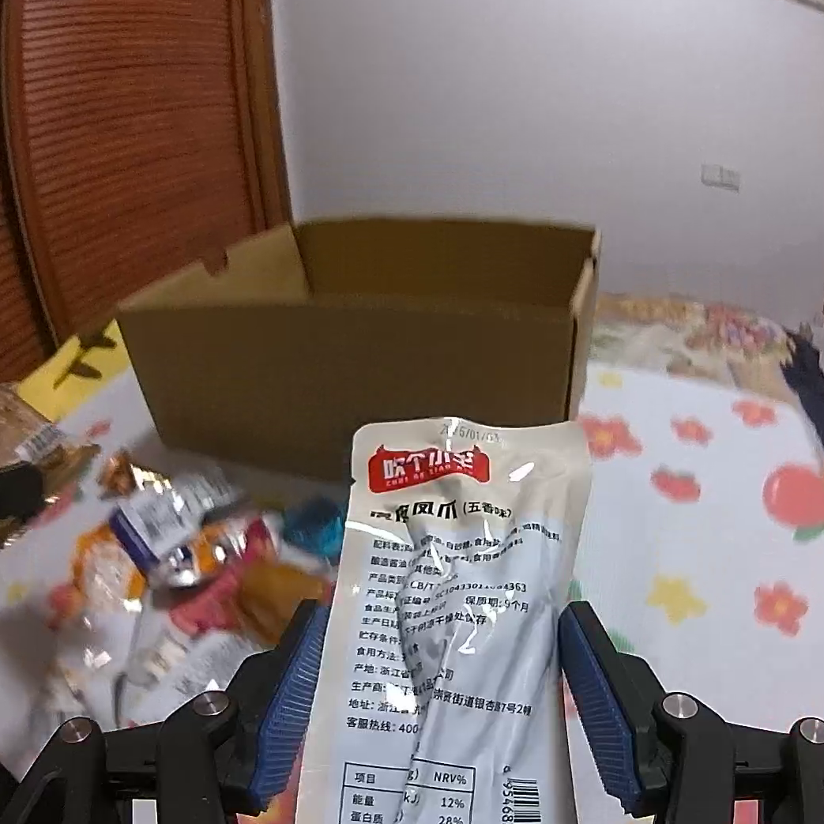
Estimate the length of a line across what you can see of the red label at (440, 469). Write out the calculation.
Actual size ~ 3.5 cm
Endpoints: (368, 469), (489, 469)
Size in the image = 489 - 368 = 121 px
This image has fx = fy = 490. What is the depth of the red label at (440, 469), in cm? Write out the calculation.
Depth = focal length * actual size / size in the image = 490 * 3.5 / 121 = 14.2 cm
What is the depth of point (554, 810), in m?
0.08
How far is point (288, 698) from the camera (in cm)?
8.4
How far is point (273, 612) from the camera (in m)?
0.19
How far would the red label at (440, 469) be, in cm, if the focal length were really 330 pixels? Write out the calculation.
Depth = focal length * actual size / size in the image = 330 * 3.5 / 121 = 9.5 cm
